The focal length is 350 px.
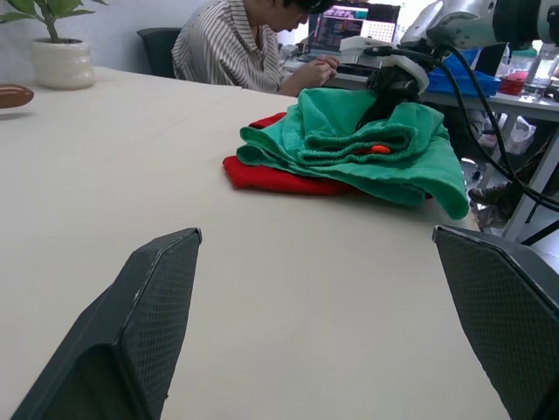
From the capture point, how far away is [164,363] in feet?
0.235

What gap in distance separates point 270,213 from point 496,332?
248 mm

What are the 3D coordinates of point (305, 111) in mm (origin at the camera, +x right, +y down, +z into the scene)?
(34, -126, 442)

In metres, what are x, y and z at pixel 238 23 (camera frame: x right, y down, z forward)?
(-0.113, -0.520, 0.953)

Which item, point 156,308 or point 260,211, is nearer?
point 156,308

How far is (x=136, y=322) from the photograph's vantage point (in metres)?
0.061

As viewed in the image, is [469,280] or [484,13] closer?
[469,280]

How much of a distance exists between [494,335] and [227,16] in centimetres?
105.7

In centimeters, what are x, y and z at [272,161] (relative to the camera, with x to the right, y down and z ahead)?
(-0.6, -5.3, 37.9)

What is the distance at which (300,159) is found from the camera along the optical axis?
0.367m

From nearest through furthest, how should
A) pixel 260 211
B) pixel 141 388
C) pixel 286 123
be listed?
1. pixel 141 388
2. pixel 260 211
3. pixel 286 123

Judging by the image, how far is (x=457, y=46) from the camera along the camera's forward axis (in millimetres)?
400

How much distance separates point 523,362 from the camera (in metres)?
0.065

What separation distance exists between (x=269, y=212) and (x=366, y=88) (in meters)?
0.229

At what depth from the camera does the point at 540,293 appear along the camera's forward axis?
6.2 centimetres

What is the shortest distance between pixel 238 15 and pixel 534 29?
31.31 inches

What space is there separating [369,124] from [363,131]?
21mm

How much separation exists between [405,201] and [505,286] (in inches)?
10.93

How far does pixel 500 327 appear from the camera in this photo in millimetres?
71

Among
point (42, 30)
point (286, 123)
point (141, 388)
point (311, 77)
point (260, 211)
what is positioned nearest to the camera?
point (141, 388)

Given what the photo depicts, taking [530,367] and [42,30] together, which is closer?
[530,367]

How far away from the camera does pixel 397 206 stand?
1.127ft

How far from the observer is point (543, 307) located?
0.060 metres
